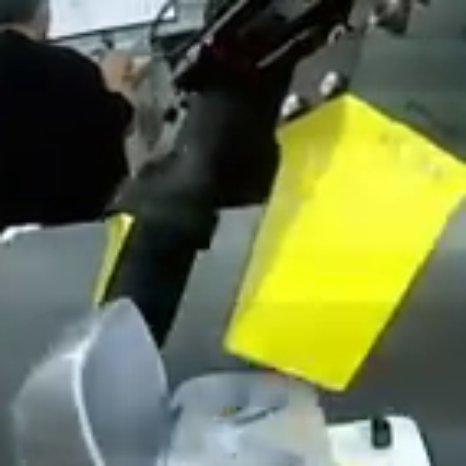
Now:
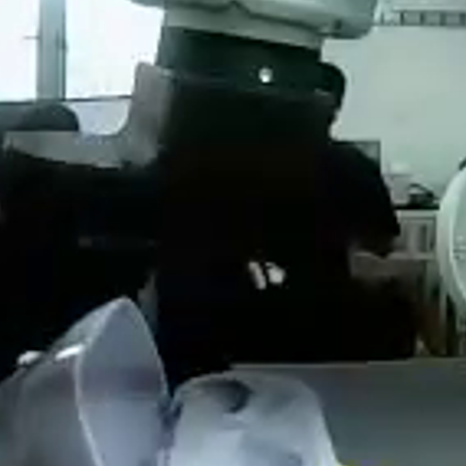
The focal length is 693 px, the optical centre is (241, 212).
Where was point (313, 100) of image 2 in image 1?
moved
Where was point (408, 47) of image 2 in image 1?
out of view
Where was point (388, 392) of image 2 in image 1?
hidden
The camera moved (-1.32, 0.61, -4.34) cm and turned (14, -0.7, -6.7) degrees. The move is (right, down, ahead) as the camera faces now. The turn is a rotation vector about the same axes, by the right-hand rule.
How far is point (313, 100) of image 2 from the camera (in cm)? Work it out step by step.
Match in image 1: it moved, so can't triangulate
Depth ≈ 24.4 cm
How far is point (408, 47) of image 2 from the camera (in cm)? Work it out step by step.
Match in image 1: out of view, so can't triangulate
Depth ≈ 278.2 cm
